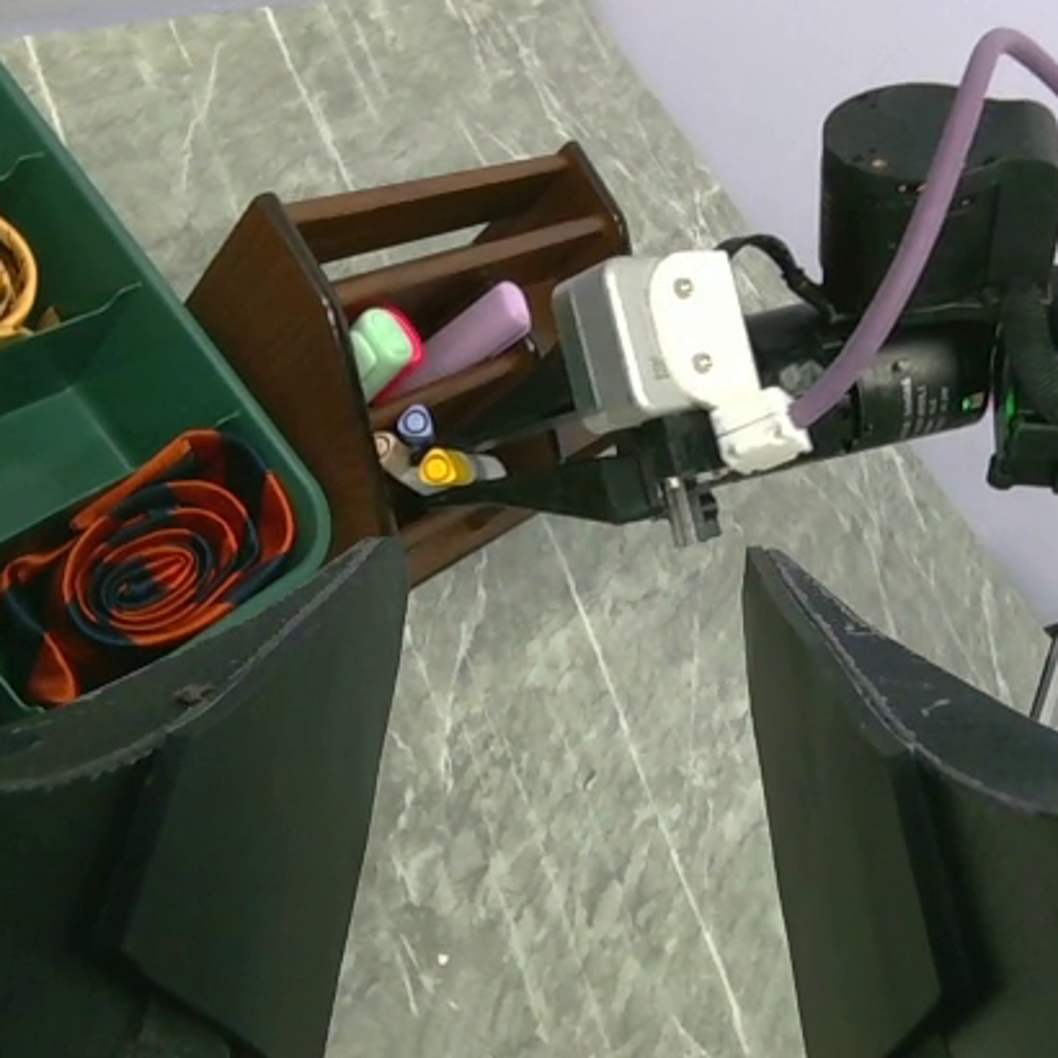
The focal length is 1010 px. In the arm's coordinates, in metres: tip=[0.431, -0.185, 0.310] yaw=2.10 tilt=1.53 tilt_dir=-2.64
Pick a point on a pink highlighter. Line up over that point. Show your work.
Pink highlighter: at (494, 323)
Going straight down, the gripper lands at: (77, 906)
Offset right in the picture ≈ 0.067 m
Offset up in the picture ≈ 0.213 m
Picture right, in the arm's axes = (cos(yaw), sin(yaw)) = (cos(2.10), sin(2.10)) = (-0.505, 0.863)
Picture up, in the arm's axes = (-sin(yaw), cos(yaw)) = (-0.863, -0.505)
Move = offset right · picture right + offset up · picture up = 0.067 · (-0.505, 0.863) + 0.213 · (-0.863, -0.505) = (-0.218, -0.050) m
Target = tip + move = (0.431, -0.185) + (-0.218, -0.050) = (0.213, -0.235) m
Length of the move = √((-0.218)² + (-0.050)²) = 0.224 m
Lined up to begin with (within 0.02 m)? 0.224 ≥ 0.02, so no
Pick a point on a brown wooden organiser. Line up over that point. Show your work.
Brown wooden organiser: at (269, 308)
Going straight down, the gripper lands at: (77, 906)
Offset right in the picture ≈ -0.018 m, after correcting for the viewing angle (in raw pixels, the point is right of the landing spot)
Offset up in the picture ≈ 0.180 m
Picture right, in the arm's axes = (cos(yaw), sin(yaw)) = (cos(2.10), sin(2.10)) = (-0.505, 0.863)
Picture up, in the arm's axes = (-sin(yaw), cos(yaw)) = (-0.863, -0.505)
Move = offset right · picture right + offset up · picture up = -0.018 · (-0.505, 0.863) + 0.180 · (-0.863, -0.505) = (-0.146, -0.106) m
Target = tip + move = (0.431, -0.185) + (-0.146, -0.106) = (0.285, -0.291) m
Length of the move = √((-0.146)² + (-0.106)²) = 0.180 m
Lined up to begin with (within 0.02 m)? 0.180 ≥ 0.02, so no
